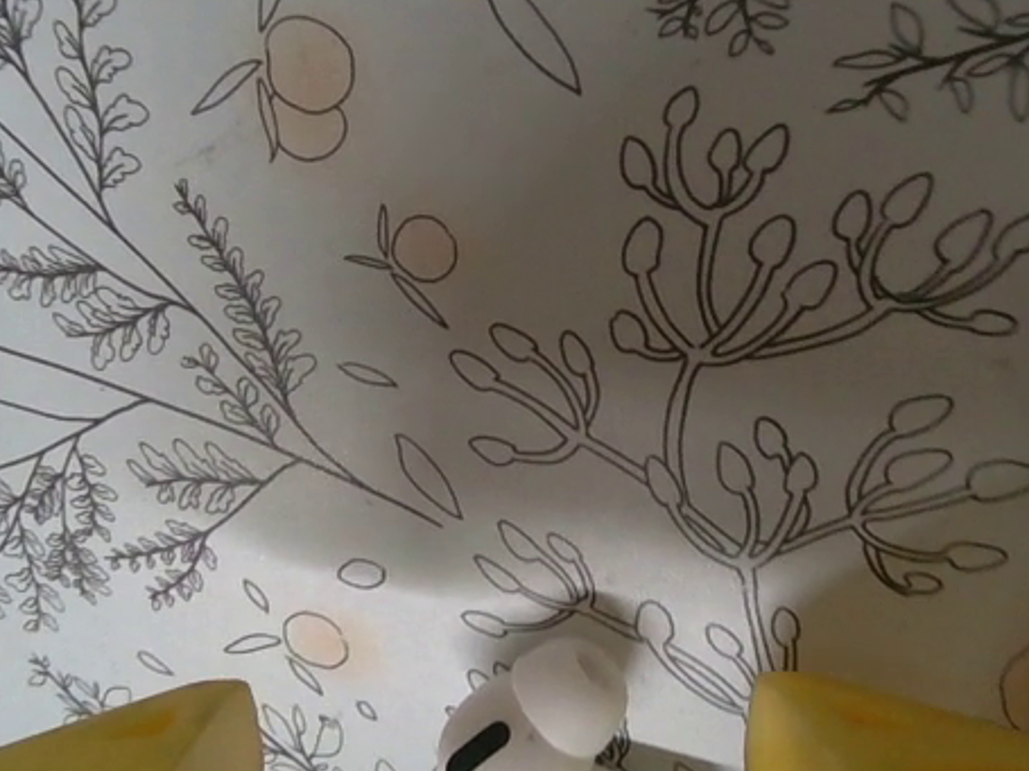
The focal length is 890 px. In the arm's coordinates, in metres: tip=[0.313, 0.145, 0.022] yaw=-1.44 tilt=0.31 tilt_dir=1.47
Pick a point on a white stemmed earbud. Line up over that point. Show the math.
White stemmed earbud: pixel (523, 742)
Going straight down, the gripper lands at: (506, 711)
Error right in the picture ≈ 0.003 m
Error up in the picture ≈ -0.003 m
Picture right, in the arm's axes = (cos(yaw), sin(yaw)) = (cos(-1.44), sin(-1.44)) = (0.130, -0.991)
Picture up, in the arm's axes = (-sin(yaw), cos(yaw)) = (0.991, 0.130)
Move = error right * picture right + error up * picture up = 0.003 * (0.130, -0.991) + (-0.003) * (0.991, 0.130) = (-0.003, -0.003) m
Target = tip + move = (0.313, 0.145) + (-0.003, -0.003) = (0.310, 0.142) m
Length of the move = sqrt((-0.003)^2 + (-0.003)^2) = 0.004 m
Lined up before moving (within 0.02 m)? 0.004 < 0.02, so yes
